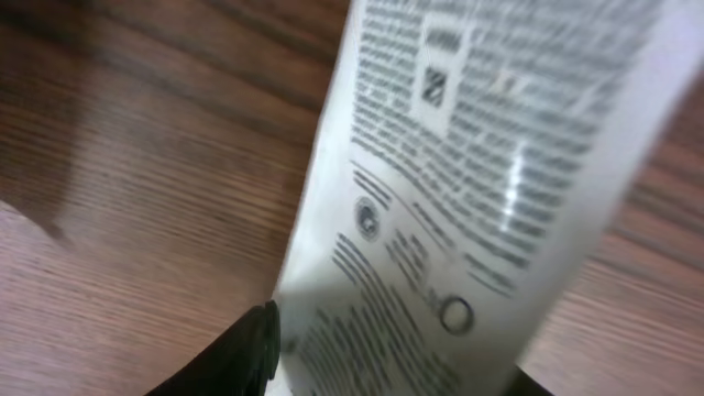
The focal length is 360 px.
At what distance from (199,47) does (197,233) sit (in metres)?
0.05

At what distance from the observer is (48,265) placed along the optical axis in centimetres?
10.7

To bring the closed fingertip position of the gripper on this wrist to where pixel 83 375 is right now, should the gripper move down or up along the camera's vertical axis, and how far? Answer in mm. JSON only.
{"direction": "down", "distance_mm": 29}

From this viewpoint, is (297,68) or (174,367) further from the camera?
(174,367)

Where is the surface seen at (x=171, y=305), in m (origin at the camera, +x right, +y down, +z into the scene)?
(-0.057, 0.035, 0.113)

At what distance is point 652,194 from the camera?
0.319 ft

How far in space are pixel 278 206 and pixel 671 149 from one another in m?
0.10

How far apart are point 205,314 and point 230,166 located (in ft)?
0.17

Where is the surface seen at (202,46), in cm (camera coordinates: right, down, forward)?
(-3.4, -3.5, 8.2)

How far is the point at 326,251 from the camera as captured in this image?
0.09 metres

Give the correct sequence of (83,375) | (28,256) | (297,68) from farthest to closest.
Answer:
(83,375) → (28,256) → (297,68)

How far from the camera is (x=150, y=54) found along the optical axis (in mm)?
83

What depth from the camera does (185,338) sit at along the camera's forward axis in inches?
4.68

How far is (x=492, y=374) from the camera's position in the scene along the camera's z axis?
0.06 m

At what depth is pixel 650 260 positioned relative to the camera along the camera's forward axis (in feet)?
0.35

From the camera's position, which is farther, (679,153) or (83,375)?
(83,375)

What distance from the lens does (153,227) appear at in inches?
4.00

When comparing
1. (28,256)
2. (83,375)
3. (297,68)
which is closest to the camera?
(297,68)

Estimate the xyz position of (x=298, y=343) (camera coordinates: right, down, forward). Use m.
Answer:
(-0.014, 0.040, 0.096)

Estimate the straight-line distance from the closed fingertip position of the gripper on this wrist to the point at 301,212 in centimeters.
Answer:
3.3

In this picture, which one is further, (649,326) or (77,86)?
(649,326)

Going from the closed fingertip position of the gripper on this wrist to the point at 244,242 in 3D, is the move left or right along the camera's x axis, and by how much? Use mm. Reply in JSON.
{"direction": "left", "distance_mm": 30}

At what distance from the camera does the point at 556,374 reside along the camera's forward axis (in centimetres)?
12.6

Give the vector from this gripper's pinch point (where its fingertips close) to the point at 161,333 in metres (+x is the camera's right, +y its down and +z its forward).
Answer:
(-0.062, 0.011, 0.023)

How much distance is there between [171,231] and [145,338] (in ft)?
0.15

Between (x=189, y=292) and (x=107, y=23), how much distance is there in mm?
76

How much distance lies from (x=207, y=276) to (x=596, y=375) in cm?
13.8
